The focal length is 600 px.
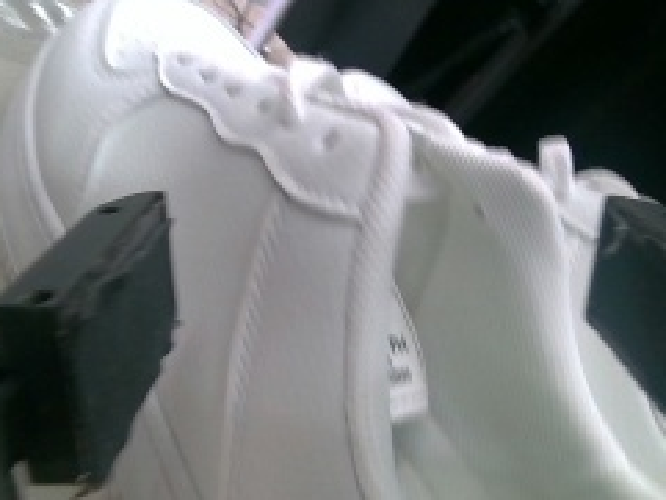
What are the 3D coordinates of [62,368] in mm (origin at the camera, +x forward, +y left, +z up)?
(72, 32, -14)

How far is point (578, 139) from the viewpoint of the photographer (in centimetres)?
121.1

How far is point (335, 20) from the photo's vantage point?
1.674 metres

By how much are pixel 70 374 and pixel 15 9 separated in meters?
0.220

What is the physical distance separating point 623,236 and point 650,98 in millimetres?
1191

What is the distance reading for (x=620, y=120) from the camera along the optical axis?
1.151 m

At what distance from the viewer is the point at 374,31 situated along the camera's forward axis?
1562 mm

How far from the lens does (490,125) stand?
4.291ft

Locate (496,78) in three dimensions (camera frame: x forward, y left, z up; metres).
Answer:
(1.256, -0.346, 0.363)

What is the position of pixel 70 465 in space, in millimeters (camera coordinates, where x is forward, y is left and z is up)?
(76, 33, -27)

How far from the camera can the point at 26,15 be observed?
0.240 m

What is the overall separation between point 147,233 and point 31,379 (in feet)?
0.093

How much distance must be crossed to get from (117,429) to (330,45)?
5.676ft

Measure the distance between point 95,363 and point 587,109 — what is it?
127.8 cm

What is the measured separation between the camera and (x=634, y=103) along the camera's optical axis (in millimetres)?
1133

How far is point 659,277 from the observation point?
0.289ft

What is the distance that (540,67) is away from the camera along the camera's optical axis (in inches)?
48.01

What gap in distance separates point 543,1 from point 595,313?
1260 mm
